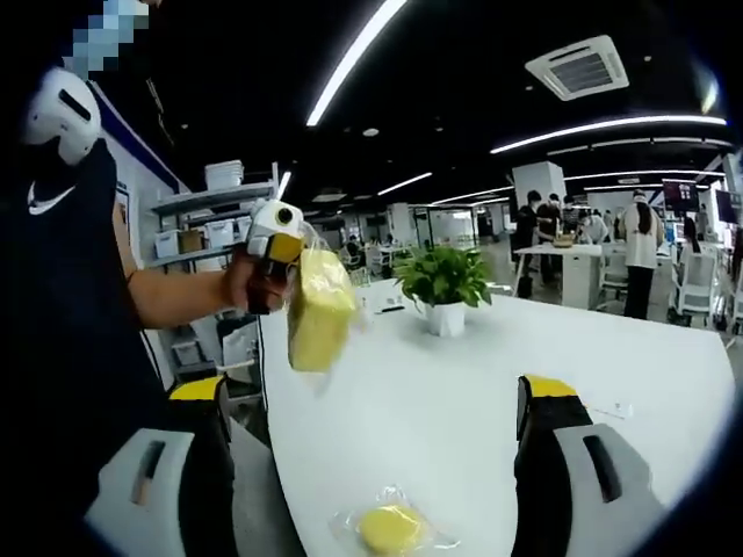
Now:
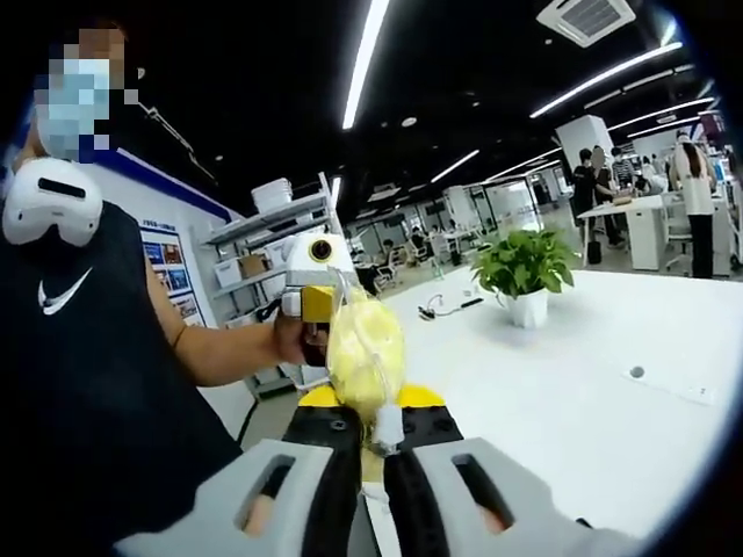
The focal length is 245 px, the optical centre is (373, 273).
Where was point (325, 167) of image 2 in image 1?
[280, 159]
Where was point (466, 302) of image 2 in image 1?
[387, 308]
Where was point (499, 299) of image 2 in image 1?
[418, 307]
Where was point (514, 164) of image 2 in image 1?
[464, 193]
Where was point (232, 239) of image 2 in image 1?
[176, 211]
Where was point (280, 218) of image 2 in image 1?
[225, 200]
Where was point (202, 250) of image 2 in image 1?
[146, 216]
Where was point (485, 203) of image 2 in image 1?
[426, 225]
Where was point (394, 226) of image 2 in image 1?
[331, 231]
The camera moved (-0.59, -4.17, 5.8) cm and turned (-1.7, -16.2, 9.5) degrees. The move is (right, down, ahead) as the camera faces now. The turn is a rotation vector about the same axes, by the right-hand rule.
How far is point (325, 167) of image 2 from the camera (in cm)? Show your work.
Same point in image 1: (280, 159)
Lens distortion: too large to triangulate
Depth by eye: about 395.6 cm
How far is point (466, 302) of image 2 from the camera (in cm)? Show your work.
Same point in image 1: (387, 308)
Lens distortion: small
Without the rotation = (387, 308) rotated by (1.7, 16.2, -9.5) degrees = (465, 294)
Shift in y = 294 - 302 = -8 px, too small to triangulate
Depth by eye: about 115.0 cm
